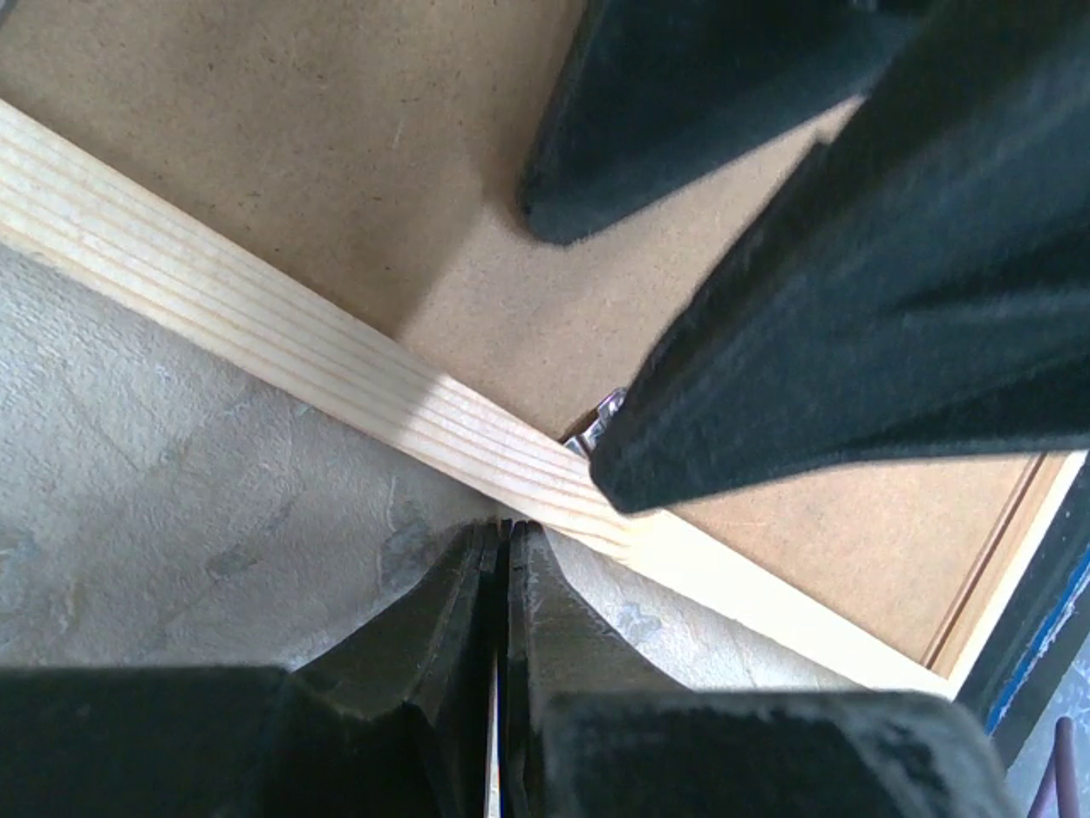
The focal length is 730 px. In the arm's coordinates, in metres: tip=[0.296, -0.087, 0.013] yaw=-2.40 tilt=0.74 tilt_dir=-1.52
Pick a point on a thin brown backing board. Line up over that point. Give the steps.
Thin brown backing board: pixel (322, 120)
Spot straight below the gripper: (494, 532)
Gap right in the picture ≈ -0.032 m
Gap up in the picture ≈ 0.077 m
Picture right, in the arm's axes = (cos(yaw), sin(yaw)) = (cos(-2.40), sin(-2.40)) = (-0.737, -0.675)
Picture up, in the arm's axes = (-sin(yaw), cos(yaw)) = (0.675, -0.737)
Move = gap right × picture right + gap up × picture up = -0.032 × (-0.737, -0.675) + 0.077 × (0.675, -0.737) = (0.076, -0.035) m
New position = tip + move = (0.296, -0.087) + (0.076, -0.035) = (0.372, -0.122) m
Distance to move = √(0.076² + (-0.035)²) = 0.084 m
Lined up before the move (within 0.02 m)? 0.084 ≥ 0.02, so no
